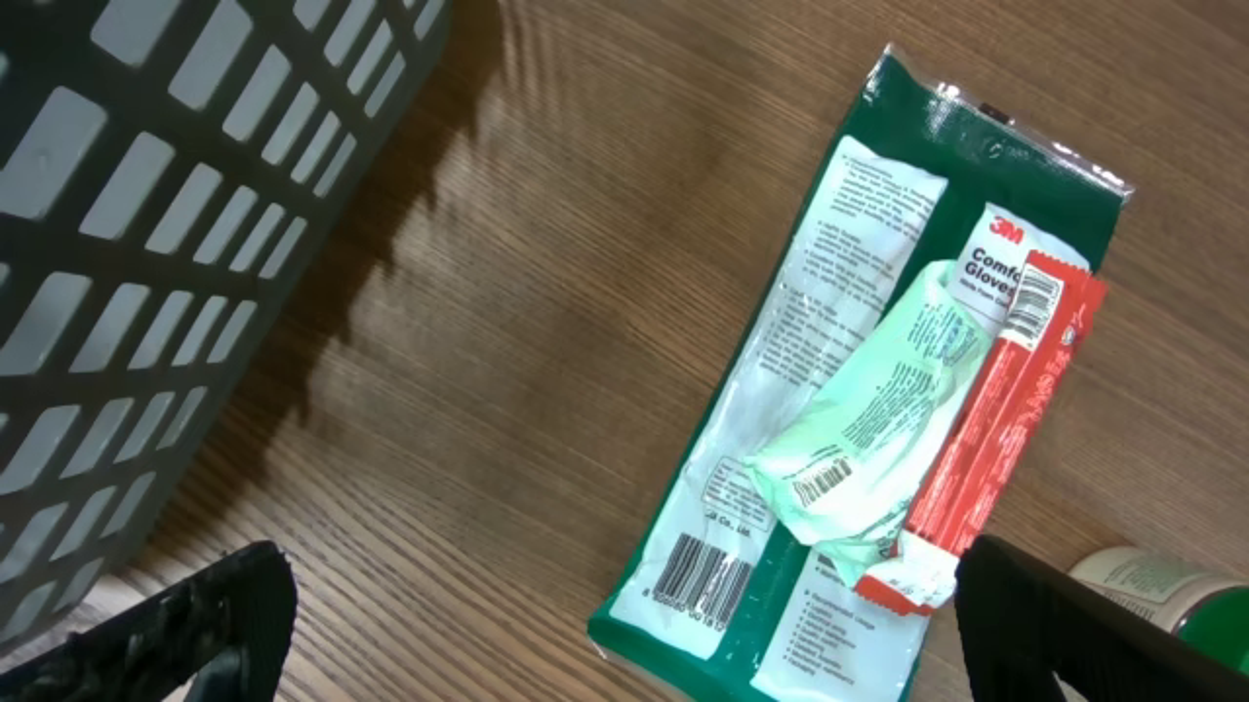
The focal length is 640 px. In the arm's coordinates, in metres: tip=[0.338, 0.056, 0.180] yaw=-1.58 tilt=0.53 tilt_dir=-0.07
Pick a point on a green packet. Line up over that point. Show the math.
Green packet: at (730, 617)
Where the gripper would land: (610, 459)
Offset right in the image ≈ 0.052 m
Offset up in the image ≈ -0.066 m
Image right, in the arm's axes = (cos(yaw), sin(yaw)) = (cos(-1.58), sin(-1.58)) = (-0.009, -1.000)
Image up, in the arm's axes = (-sin(yaw), cos(yaw)) = (1.000, -0.009)
Move = offset right × image right + offset up × image up = 0.052 × (-0.009, -1.000) + (-0.066) × (1.000, -0.009) = (-0.066, -0.051) m
Target = tip + move = (0.338, 0.056) + (-0.066, -0.051) = (0.272, 0.005) m
Distance to move = √((-0.066)² + (-0.051)²) = 0.083 m
Lined up already (within 0.02 m)? 0.083 ≥ 0.02, so no
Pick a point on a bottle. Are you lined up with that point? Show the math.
Bottle: at (1195, 601)
Where the gripper would land: (610, 459)
Offset right in the image ≈ 0.217 m
Offset up in the image ≈ -0.047 m
Image right, in the arm's axes = (cos(yaw), sin(yaw)) = (cos(-1.58), sin(-1.58)) = (-0.009, -1.000)
Image up, in the arm's axes = (-sin(yaw), cos(yaw)) = (1.000, -0.009)
Move = offset right × image right + offset up × image up = 0.217 × (-0.009, -1.000) + (-0.047) × (1.000, -0.009) = (-0.049, -0.217) m
Target = tip + move = (0.338, 0.056) + (-0.049, -0.217) = (0.289, -0.161) m
Distance to move = √((-0.049)² + (-0.217)²) = 0.222 m
Lined up (within 0.02 m)? 0.222 ≥ 0.02, so no
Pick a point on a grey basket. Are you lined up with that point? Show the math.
Grey basket: at (201, 114)
Where the gripper would land: (610, 459)
Offset right in the image ≈ -0.112 m
Offset up in the image ≈ 0.102 m
Image right, in the arm's axes = (cos(yaw), sin(yaw)) = (cos(-1.58), sin(-1.58)) = (-0.009, -1.000)
Image up, in the arm's axes = (-sin(yaw), cos(yaw)) = (1.000, -0.009)
Move = offset right × image right + offset up × image up = -0.112 × (-0.009, -1.000) + 0.102 × (1.000, -0.009) = (0.103, 0.111) m
Target = tip + move = (0.338, 0.056) + (0.103, 0.111) = (0.441, 0.167) m
Distance to move = √(0.103² + 0.111²) = 0.151 m
Lined up (within 0.02 m)? 0.151 ≥ 0.02, so no
